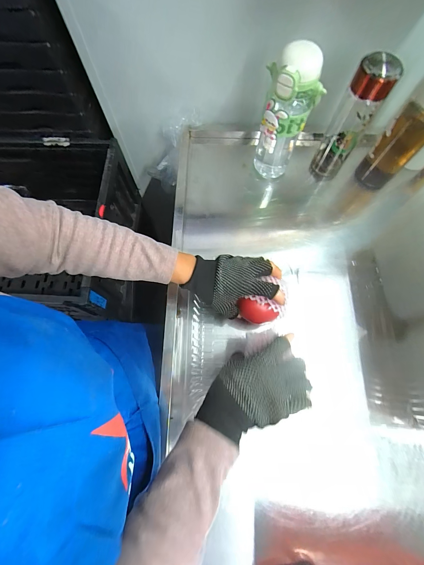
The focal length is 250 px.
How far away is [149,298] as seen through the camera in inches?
37.17

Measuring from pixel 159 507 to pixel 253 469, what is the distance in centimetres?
24.8

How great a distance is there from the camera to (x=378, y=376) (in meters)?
0.444

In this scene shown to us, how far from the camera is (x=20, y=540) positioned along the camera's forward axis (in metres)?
0.145

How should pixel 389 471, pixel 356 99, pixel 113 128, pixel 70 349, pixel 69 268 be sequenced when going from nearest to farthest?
pixel 70 349, pixel 69 268, pixel 389 471, pixel 356 99, pixel 113 128

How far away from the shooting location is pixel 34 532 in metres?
0.152

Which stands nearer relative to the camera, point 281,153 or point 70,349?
point 70,349

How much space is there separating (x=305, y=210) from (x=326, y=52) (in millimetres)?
323

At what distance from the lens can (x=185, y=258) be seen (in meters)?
0.383

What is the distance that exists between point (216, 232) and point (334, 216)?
1.552 feet

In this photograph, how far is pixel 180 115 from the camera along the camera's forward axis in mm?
587

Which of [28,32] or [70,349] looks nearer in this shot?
[70,349]

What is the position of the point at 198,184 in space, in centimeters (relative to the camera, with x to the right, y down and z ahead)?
(-3.0, -22.2, 56.9)

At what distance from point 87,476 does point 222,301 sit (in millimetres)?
258

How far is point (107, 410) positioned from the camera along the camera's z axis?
20.7 cm

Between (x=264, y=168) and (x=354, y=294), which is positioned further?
(x=264, y=168)

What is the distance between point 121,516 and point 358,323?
0.468 metres

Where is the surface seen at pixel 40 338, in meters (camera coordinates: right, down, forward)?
(-0.127, 0.041, 0.185)

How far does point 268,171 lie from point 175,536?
59.2 centimetres

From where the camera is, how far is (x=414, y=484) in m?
0.380

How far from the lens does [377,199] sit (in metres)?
0.640

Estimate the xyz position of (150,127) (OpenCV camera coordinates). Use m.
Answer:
(-0.155, -0.388, 0.627)

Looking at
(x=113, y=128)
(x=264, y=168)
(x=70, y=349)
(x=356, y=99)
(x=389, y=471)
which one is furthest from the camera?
(x=113, y=128)
